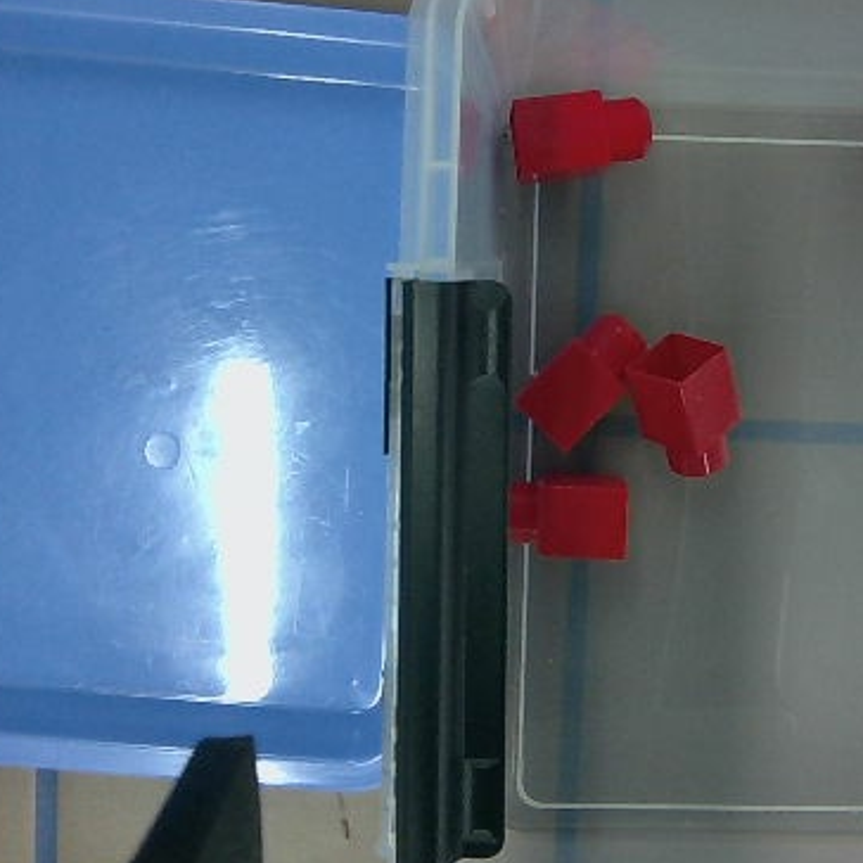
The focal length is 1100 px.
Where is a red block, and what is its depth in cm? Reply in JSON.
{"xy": [572, 515], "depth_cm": 45.7}
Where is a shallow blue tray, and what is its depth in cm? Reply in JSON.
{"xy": [124, 200], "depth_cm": 48.5}
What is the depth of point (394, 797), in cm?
32.1
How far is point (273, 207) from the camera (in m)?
0.487
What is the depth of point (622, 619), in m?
0.498
